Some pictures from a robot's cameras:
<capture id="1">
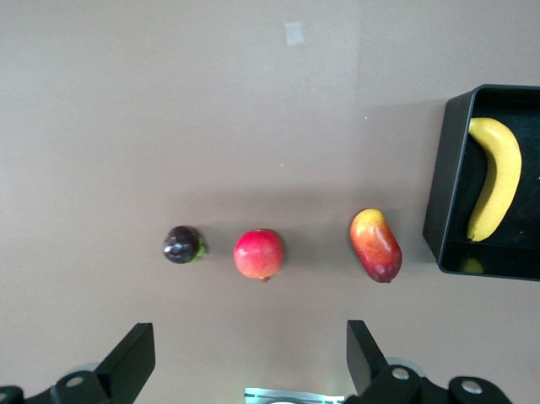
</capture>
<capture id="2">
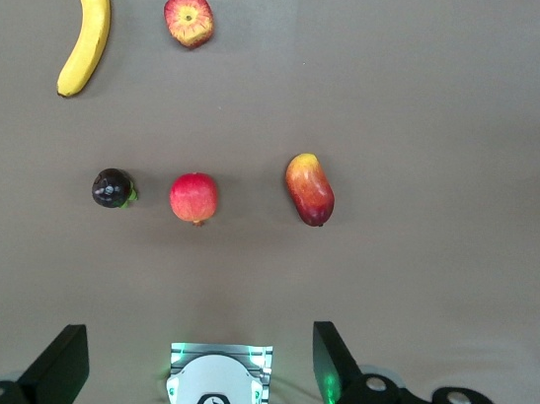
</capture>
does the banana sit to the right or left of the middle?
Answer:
Left
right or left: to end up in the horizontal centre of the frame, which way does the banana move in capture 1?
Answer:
Left
